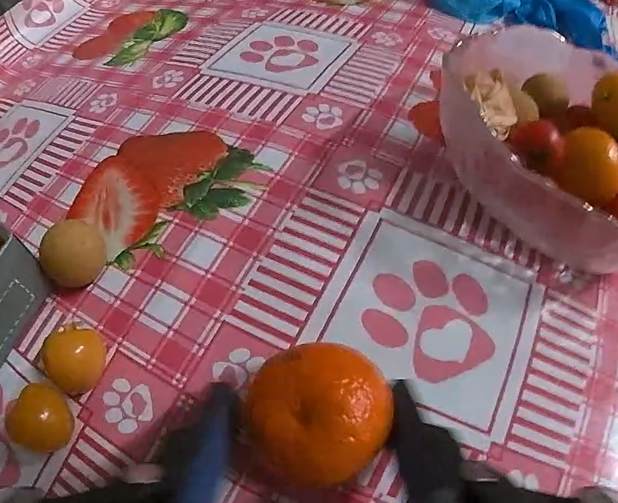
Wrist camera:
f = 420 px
How far away from the viewer does the tablecloth near (249, 231) sit?
16.1 cm or so.
How far back from the surface at (471, 349) is the surface at (320, 169) along the optical axis?
Looks like 4.5 cm.
In this image, is the surface at (155, 350) over 30 cm away from the camera?
nope
Could you check if the surface at (229, 373) is closer to the camera than 8 cm?
nope
In this photo, does the surface at (250, 148) lie less than 41 cm from the point the shot was taken from?
yep
Now find how far the tablecloth near (249, 231) is from the surface at (250, 148).
Estimated: 4.7 cm.
Camera distance of the surface at (307, 192)?
Depth: 17.1 cm.
